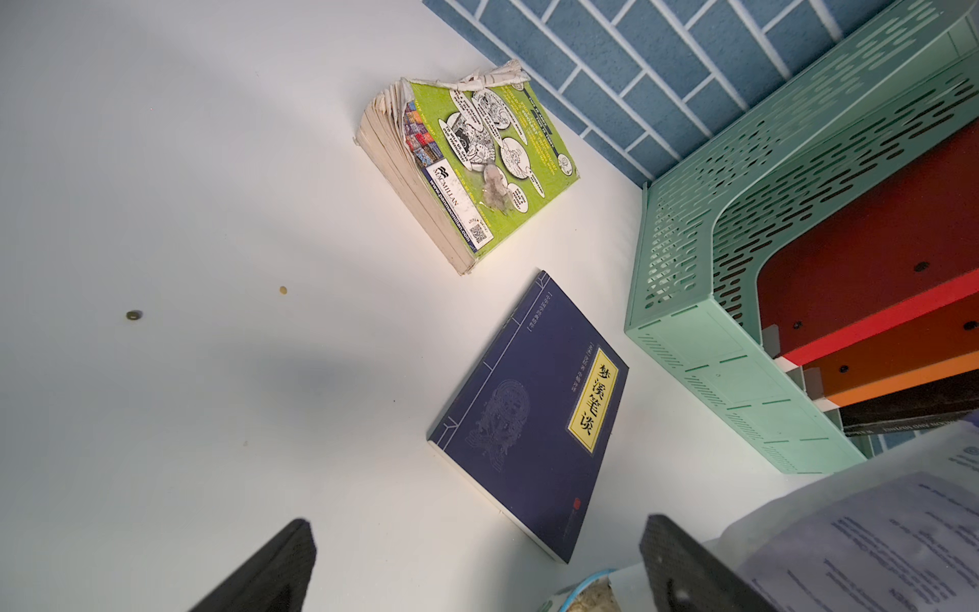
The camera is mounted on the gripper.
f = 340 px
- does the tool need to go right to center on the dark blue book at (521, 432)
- yes
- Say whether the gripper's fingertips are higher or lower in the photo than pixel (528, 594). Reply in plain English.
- In the photo, the gripper's fingertips appear higher than pixel (528, 594).
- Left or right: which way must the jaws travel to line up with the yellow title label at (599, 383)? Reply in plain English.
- Right, that's it.
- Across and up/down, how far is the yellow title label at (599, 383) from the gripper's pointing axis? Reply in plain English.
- Move 0.112 meters to the right and 0.098 meters down.
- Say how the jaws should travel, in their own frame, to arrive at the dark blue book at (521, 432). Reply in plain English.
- Using the gripper's own axes, the move from the fingertips to the dark blue book at (521, 432) is 0.033 meters to the right, 0.093 meters down and 0.134 meters forward.
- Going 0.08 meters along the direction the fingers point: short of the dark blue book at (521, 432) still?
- yes
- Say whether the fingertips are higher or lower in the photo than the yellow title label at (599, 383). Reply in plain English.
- The fingertips are lower in the photo.
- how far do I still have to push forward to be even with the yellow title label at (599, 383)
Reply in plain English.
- 0.198 meters in the pointing direction.
